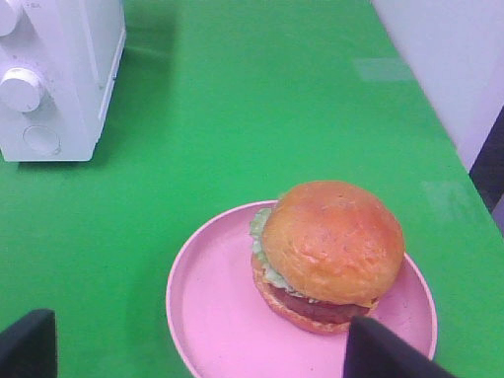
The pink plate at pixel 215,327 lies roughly 11.1in from the fingertips.
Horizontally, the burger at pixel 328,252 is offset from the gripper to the right.
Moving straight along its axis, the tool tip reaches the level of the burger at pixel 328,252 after 7.8in.
